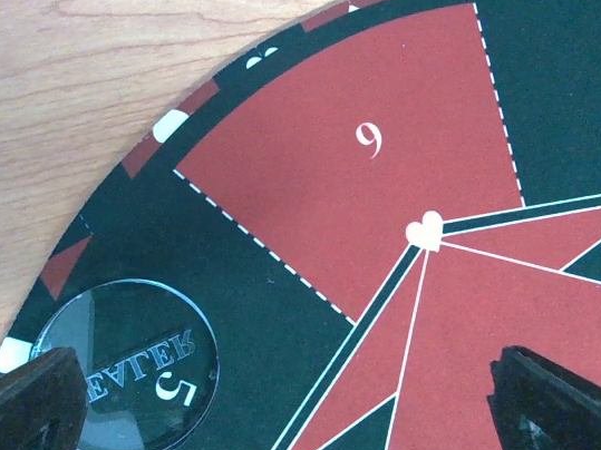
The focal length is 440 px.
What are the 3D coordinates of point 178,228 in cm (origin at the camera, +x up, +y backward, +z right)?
(-0.1, -15.4, -4.3)

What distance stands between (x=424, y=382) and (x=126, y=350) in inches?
4.36

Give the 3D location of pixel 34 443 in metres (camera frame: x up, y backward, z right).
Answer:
(-0.041, -0.080, -0.050)

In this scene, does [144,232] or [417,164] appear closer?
[144,232]

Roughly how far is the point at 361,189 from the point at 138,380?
10.5cm

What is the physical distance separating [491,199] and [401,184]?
39 millimetres

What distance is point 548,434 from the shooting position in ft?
0.257

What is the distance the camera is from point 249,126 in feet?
0.528

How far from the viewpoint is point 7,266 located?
14.3 centimetres

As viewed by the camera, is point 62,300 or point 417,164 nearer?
point 62,300

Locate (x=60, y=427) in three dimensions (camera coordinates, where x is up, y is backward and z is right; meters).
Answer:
(-0.041, -0.085, -0.048)

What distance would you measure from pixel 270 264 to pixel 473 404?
9.8cm

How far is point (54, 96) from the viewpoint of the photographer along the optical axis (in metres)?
0.148

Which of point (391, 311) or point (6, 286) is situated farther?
point (391, 311)

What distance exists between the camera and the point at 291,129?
0.164 meters

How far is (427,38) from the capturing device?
178 mm

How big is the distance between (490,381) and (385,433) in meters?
0.047

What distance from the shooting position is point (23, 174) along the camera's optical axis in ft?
0.476

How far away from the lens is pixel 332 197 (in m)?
0.166

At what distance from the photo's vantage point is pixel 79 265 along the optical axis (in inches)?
5.75

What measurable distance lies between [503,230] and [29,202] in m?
0.180
